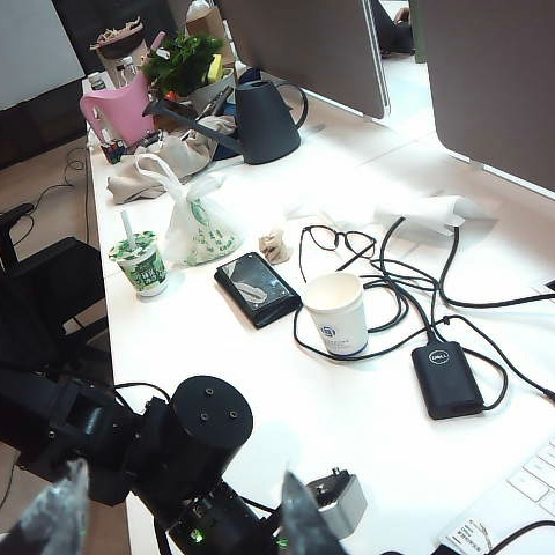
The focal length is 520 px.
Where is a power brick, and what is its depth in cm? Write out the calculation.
Position in the image: (446, 379)
Opposite edges: (420, 388), (471, 371)
Span in pixels = √((471 − 420)² + (388 − 371)²) = 54 px
Actual span ≈ 5.4 cm
Depth = focal length × actual span ÷ span in pixels = 520 × 5.4 ÷ 54 = 52.0 cm
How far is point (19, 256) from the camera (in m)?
3.35
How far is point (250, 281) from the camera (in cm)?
83.1
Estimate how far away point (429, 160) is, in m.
1.01
